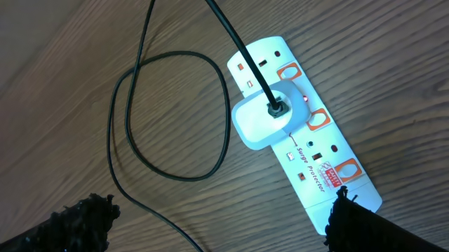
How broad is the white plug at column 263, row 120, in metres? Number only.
0.067
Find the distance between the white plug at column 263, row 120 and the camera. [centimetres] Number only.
20.5
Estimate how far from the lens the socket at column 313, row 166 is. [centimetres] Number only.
21.9
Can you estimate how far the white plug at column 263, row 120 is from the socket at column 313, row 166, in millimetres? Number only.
70
